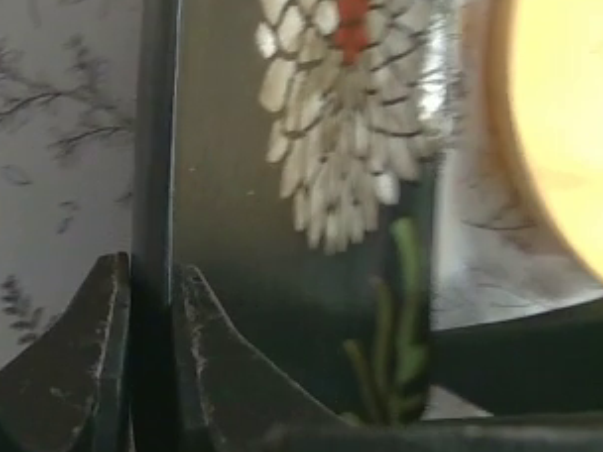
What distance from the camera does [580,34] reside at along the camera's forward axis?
1.122ft

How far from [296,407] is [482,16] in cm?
26.1

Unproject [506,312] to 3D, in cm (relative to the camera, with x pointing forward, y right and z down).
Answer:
(35.4, 8.6, 3.6)

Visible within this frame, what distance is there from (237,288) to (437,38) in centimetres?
14.0

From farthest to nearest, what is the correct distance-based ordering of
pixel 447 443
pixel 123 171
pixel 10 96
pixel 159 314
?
1. pixel 123 171
2. pixel 10 96
3. pixel 159 314
4. pixel 447 443

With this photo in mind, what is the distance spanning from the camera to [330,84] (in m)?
0.218

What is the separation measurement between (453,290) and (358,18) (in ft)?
0.448

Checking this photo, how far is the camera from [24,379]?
0.085m

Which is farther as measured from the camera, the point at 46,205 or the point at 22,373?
the point at 46,205

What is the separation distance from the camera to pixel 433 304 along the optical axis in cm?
29.7

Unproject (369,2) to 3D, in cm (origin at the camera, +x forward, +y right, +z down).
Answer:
(23.4, 2.0, -6.6)

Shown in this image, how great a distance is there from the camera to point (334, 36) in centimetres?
21.6

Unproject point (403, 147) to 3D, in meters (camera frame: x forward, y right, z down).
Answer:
(0.265, 0.033, -0.026)

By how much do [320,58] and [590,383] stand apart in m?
0.158

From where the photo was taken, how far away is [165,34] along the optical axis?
12.6 centimetres

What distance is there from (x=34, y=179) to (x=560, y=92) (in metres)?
0.229

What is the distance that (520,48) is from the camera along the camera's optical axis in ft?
1.049

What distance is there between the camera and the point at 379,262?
0.853 ft

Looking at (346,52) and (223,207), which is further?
(346,52)

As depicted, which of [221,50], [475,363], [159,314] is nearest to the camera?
[159,314]

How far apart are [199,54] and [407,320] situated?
157mm

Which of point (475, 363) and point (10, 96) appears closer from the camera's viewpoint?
point (10, 96)

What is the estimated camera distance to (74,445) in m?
0.063
